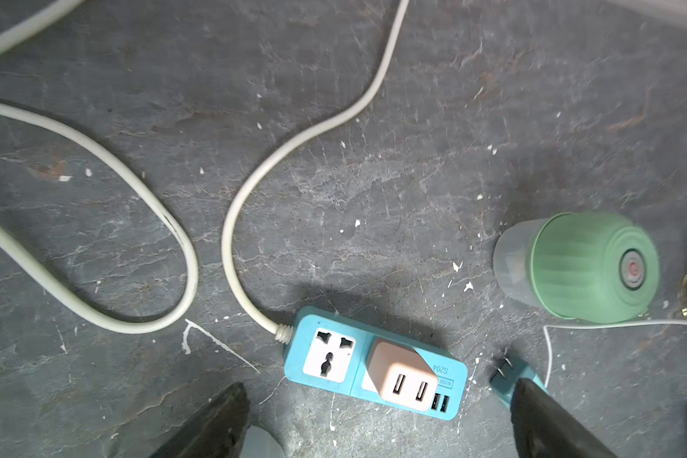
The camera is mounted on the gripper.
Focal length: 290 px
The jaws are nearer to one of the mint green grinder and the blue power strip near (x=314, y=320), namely the blue power strip.
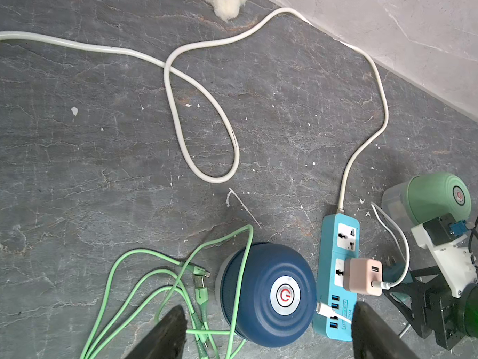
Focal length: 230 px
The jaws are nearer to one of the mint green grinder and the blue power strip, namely the blue power strip.
